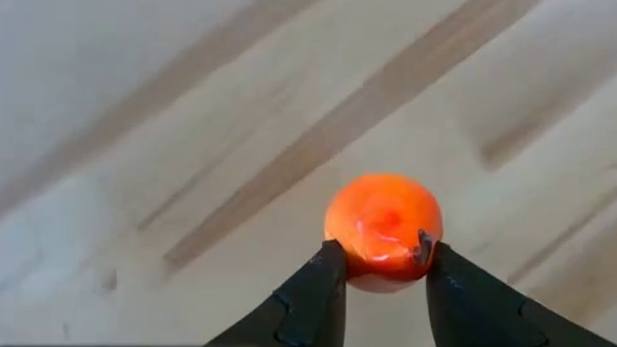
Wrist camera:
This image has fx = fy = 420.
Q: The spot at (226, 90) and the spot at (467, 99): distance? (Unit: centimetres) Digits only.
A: 8.6
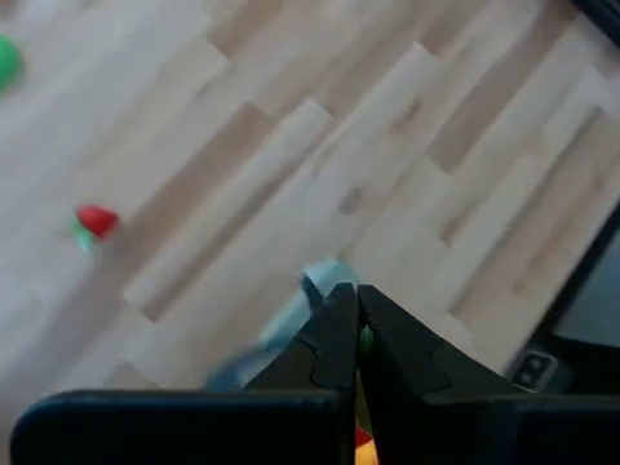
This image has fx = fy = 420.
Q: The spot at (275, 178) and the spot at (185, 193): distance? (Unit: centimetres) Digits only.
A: 9.2
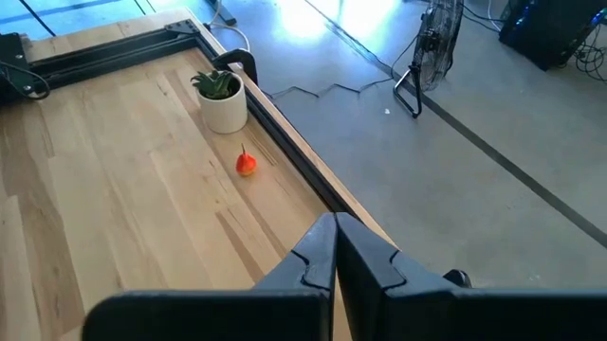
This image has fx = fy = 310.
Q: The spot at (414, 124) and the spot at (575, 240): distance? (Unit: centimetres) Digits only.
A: 95.0
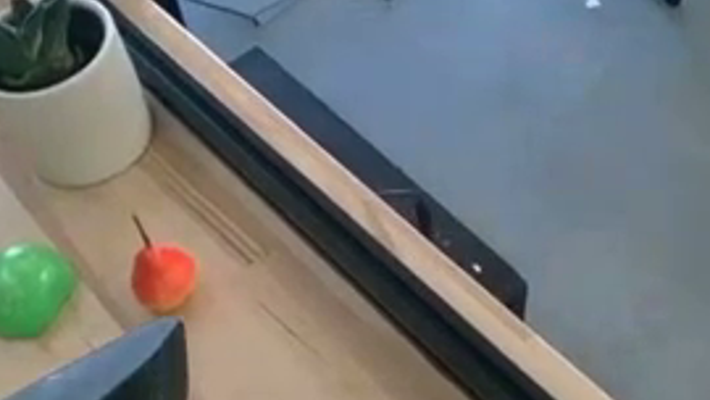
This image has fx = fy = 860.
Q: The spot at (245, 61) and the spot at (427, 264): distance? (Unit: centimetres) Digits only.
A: 67.3
